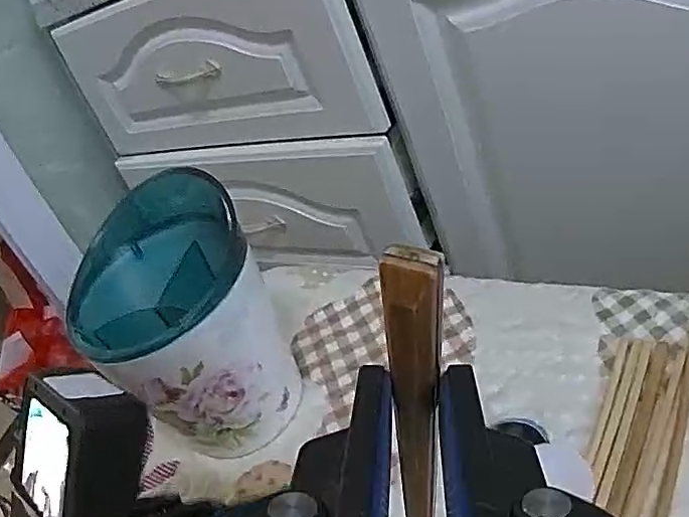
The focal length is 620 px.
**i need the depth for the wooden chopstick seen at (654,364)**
0.320 m.

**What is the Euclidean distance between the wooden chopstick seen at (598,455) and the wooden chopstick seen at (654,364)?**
0.064 m.

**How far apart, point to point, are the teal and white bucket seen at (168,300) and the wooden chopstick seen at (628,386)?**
0.265 m.

